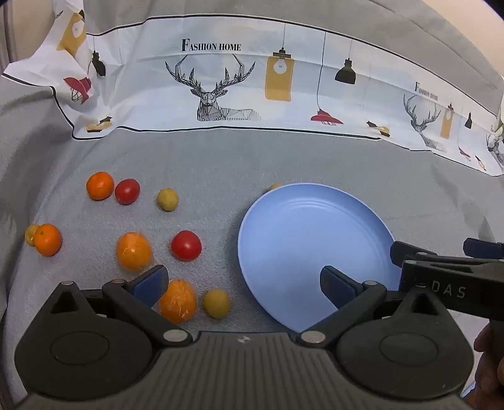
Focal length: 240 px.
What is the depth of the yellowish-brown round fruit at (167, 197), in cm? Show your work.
Physical size ~ 2.7 cm
Edges: (167, 188), (167, 211)
Apparent size = 211 - 188 = 23 px
Distance from the camera = focal length * physical size / apparent size = 240 * 2.7 / 23 = 28.2 cm
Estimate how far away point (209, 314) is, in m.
0.202
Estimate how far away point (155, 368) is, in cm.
4.6
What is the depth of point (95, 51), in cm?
32.3
